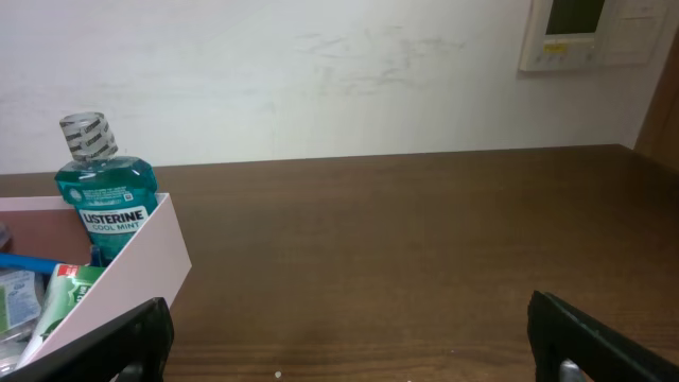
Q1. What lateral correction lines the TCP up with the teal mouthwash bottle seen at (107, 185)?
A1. 19.2cm left

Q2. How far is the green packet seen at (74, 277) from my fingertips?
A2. Roughly 27.7cm

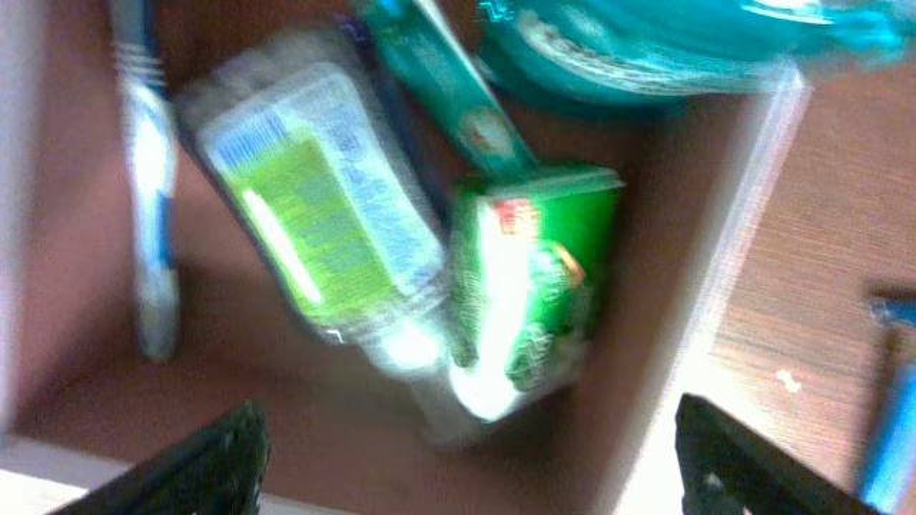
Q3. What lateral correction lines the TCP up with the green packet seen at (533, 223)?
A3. 2.5cm right

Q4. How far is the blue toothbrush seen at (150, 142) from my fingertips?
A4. Roughly 14.6cm

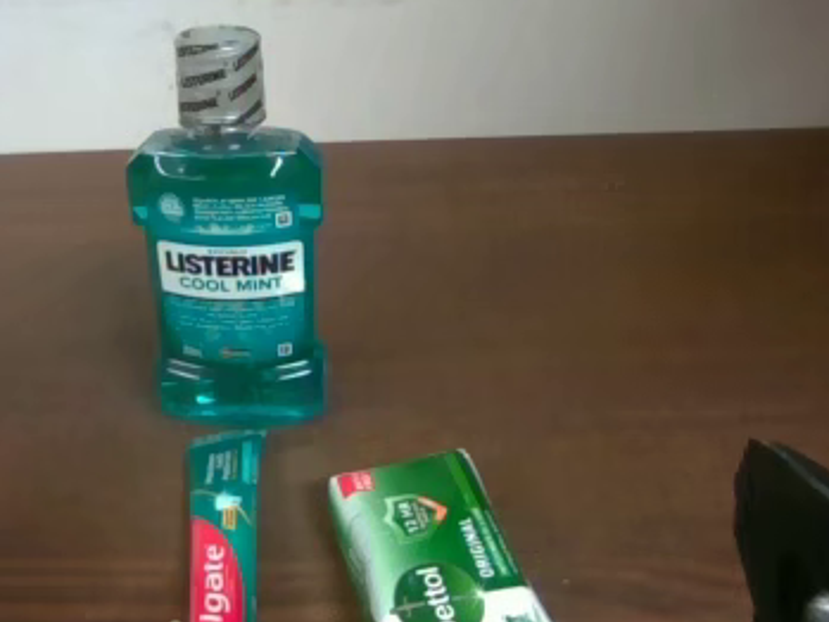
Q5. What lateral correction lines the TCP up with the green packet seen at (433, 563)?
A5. 4.2cm right

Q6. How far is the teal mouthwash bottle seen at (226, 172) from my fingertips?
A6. Roughly 21.1cm

